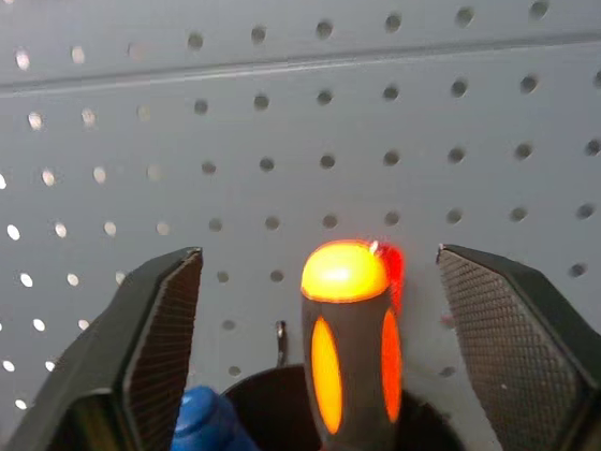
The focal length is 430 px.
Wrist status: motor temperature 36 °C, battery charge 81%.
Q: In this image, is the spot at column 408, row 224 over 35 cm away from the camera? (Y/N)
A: N.
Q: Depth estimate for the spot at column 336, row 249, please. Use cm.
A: 11.6 cm.
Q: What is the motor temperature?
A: 36 °C
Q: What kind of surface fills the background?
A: A grey panel with rows of holes
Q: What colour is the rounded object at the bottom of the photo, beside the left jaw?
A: The rounded object beside the left jaw is blue.
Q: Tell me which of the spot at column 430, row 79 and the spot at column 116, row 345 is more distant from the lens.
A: The spot at column 430, row 79.
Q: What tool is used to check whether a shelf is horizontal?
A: A spirit level
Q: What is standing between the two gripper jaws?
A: An upright tool handle is standing between the two jaws.
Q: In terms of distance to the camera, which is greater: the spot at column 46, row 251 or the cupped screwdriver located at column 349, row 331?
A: The spot at column 46, row 251.
